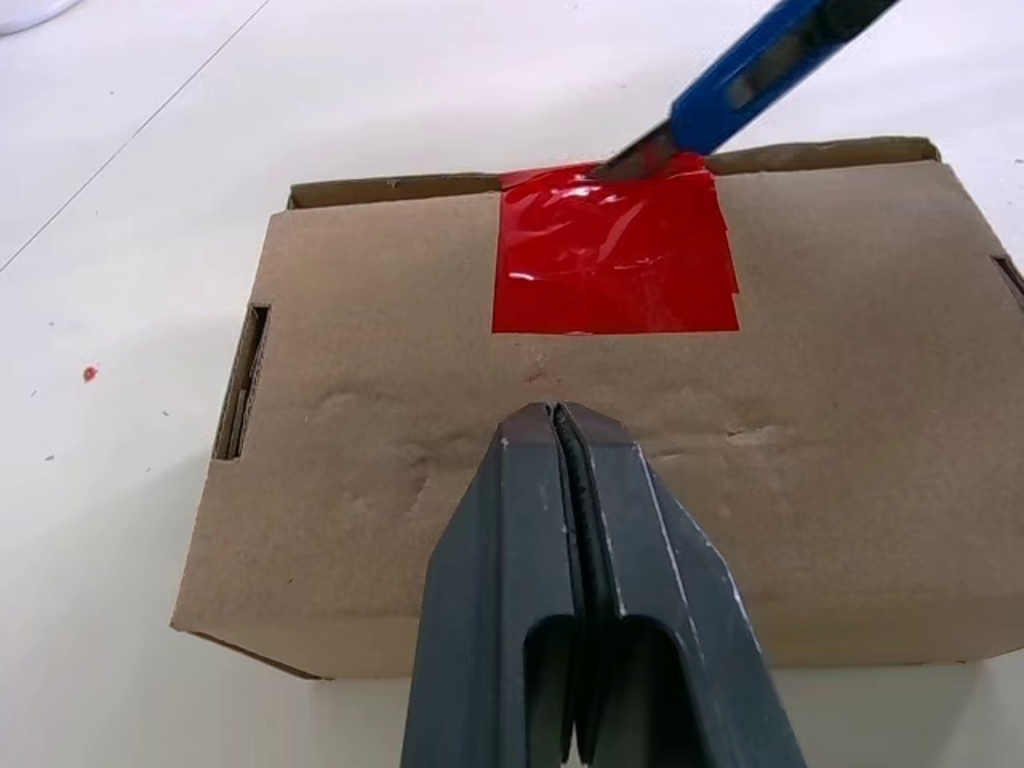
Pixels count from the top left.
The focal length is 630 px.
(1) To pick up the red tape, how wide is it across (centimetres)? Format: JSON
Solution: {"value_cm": 4.5}
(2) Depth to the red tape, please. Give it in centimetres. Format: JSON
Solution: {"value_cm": 12.4}
